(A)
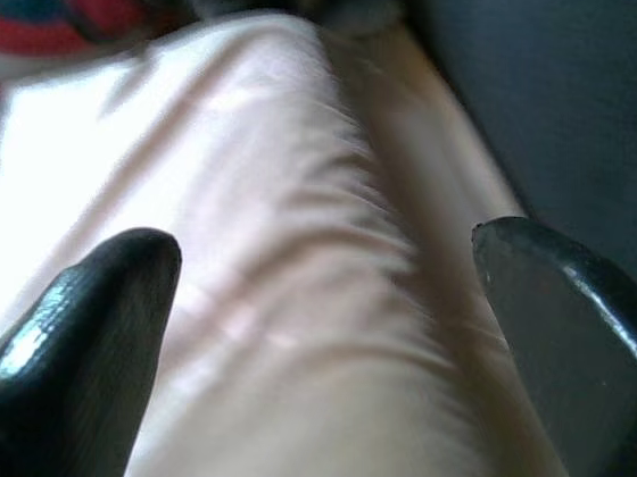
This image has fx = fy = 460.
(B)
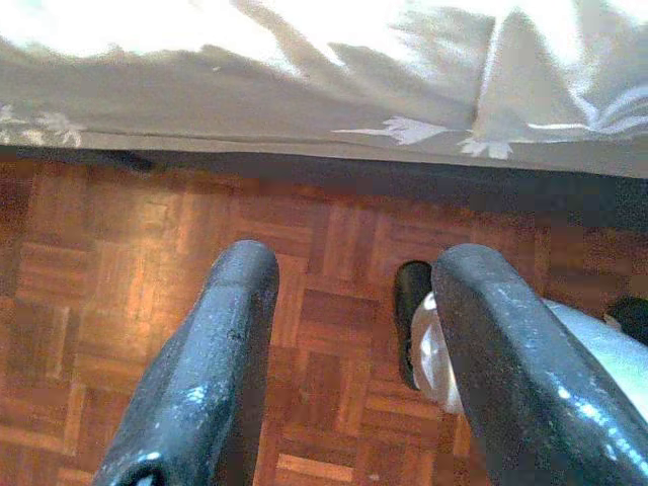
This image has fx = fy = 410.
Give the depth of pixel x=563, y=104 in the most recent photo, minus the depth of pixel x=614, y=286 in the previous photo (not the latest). 14.9 centimetres.
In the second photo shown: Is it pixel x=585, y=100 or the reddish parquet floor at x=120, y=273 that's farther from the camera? The reddish parquet floor at x=120, y=273.
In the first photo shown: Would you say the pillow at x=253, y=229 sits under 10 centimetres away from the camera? Nope.
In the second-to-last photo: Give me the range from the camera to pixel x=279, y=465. 20.6 centimetres.
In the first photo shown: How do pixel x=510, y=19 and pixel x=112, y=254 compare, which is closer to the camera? Pixel x=112, y=254.
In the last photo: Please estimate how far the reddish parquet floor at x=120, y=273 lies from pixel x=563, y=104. 71.5 centimetres.
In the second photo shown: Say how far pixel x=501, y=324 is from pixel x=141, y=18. 28.2 centimetres.
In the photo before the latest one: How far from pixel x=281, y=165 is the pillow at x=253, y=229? 6.4 centimetres.
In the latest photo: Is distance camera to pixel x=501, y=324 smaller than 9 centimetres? Yep.
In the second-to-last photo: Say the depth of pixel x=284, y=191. 31.9 centimetres.
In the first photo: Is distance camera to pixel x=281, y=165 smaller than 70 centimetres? Yep.
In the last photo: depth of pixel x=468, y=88 24.3 centimetres.
